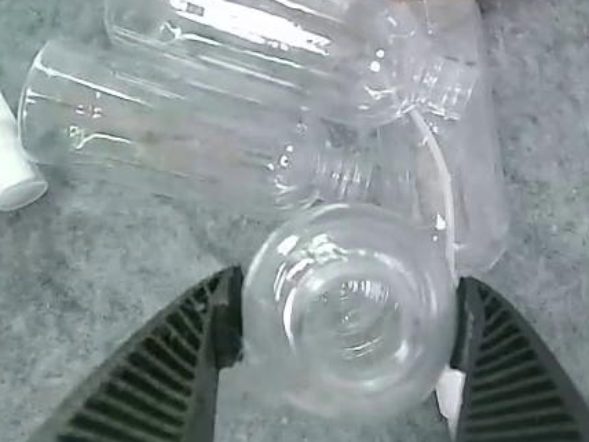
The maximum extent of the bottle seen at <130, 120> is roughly 5.1 inches.
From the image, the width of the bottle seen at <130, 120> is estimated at 1.9 inches.
